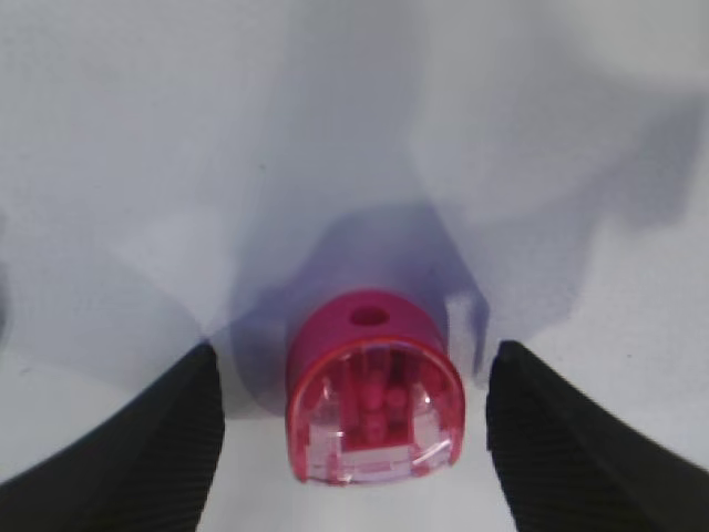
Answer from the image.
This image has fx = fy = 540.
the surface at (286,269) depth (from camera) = 4.4 inches
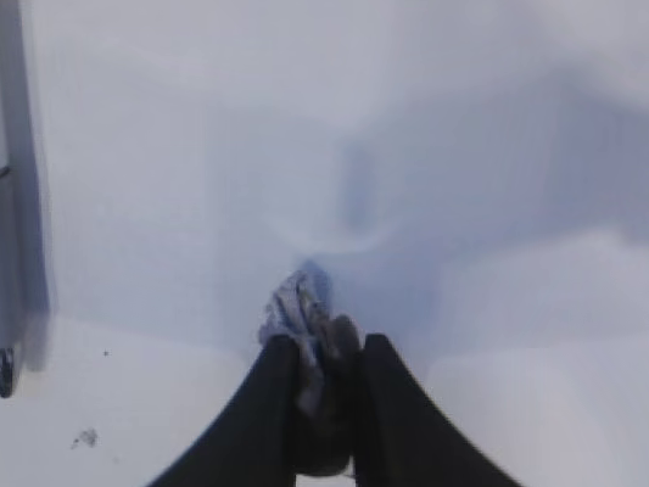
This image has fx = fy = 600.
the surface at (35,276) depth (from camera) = 5.3 inches
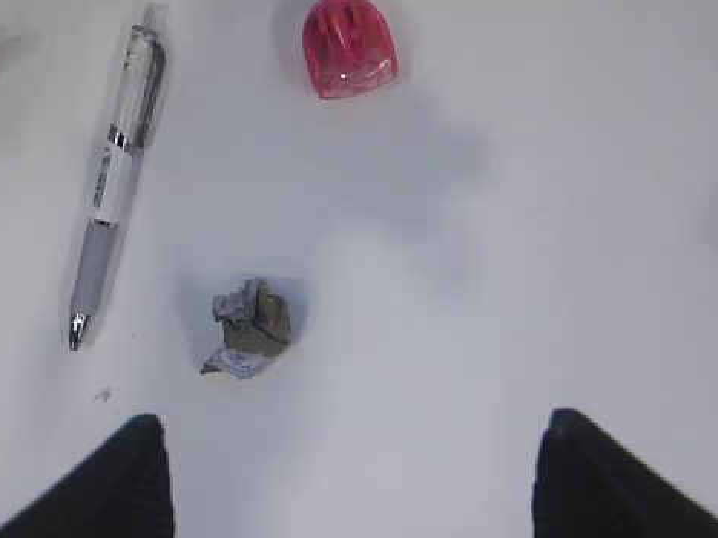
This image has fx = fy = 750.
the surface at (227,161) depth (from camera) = 12.9 inches
